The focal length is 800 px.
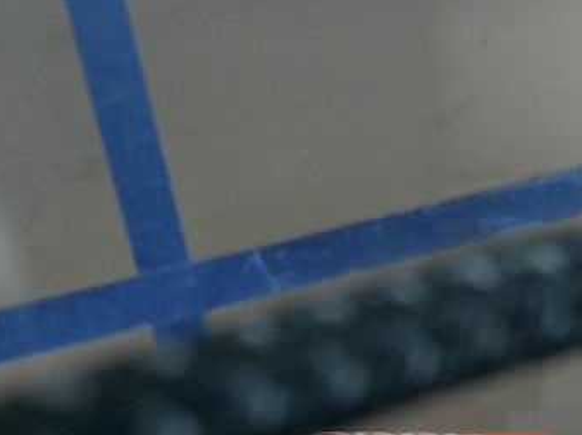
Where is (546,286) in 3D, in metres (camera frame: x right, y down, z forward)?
(0.055, 0.015, 0.170)

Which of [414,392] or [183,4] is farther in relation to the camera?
[414,392]

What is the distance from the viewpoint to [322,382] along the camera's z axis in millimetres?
158

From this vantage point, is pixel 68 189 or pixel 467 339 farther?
pixel 467 339

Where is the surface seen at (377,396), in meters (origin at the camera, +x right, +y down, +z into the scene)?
(0.018, 0.037, 0.164)

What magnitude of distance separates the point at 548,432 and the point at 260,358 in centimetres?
6.8

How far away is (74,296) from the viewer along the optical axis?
14.8 centimetres

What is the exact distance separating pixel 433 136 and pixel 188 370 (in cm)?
6.7

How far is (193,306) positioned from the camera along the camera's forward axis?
0.503 feet

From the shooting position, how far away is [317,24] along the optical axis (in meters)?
0.15

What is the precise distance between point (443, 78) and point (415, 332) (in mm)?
52

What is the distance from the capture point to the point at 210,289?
0.504 ft

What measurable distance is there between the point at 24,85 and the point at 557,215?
0.11 metres

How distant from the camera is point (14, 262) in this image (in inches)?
5.66

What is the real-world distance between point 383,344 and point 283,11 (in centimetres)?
6.9

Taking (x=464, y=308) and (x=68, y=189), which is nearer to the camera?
(x=68, y=189)

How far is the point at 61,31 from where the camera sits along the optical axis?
13.9 cm

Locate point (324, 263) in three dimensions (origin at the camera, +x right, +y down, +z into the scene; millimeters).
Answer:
(7, 9, 158)

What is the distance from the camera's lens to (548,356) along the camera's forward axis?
172mm

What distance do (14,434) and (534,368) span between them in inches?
4.22

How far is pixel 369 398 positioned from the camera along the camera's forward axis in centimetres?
16.3
